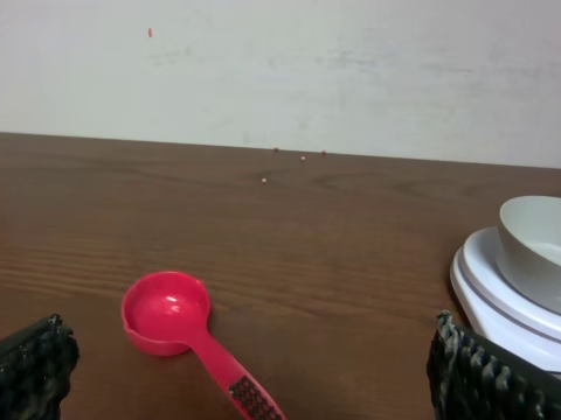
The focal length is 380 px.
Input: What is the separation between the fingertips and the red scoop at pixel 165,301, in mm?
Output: I estimate 225 millimeters.
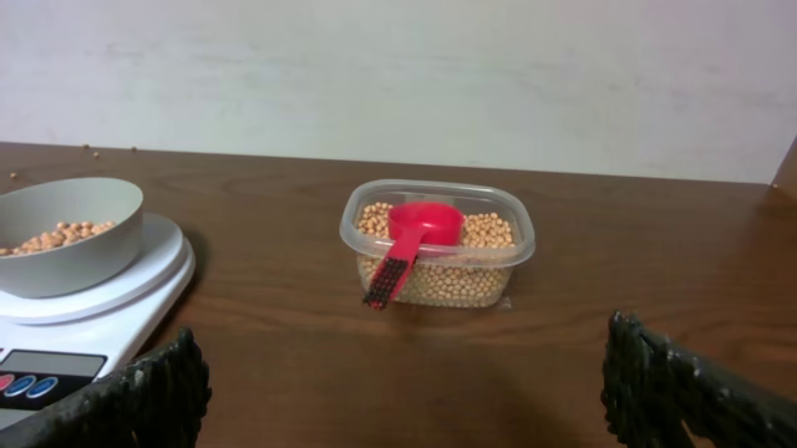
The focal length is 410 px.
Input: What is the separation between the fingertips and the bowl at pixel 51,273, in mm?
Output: I estimate 288 millimeters.
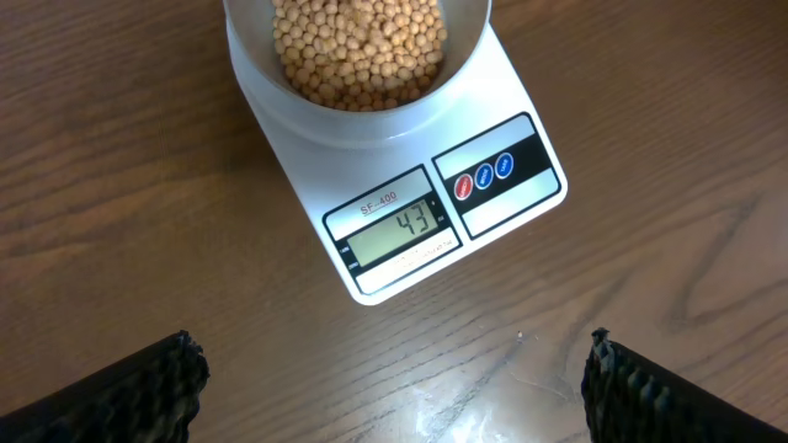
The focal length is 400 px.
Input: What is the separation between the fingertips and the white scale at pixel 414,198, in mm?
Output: I estimate 150 millimeters.
